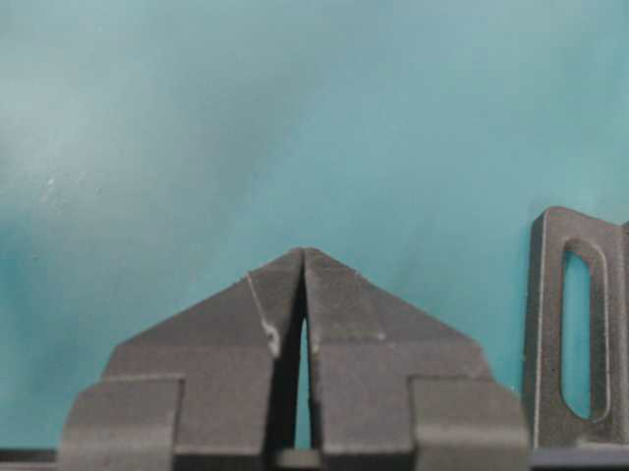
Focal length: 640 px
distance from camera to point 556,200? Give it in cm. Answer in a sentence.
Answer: I'd say 26.3 cm.
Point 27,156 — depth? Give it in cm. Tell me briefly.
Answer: Depth: 21.1 cm.
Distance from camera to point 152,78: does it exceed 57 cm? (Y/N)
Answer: N
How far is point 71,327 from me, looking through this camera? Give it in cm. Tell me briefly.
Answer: Estimated at 18.5 cm.
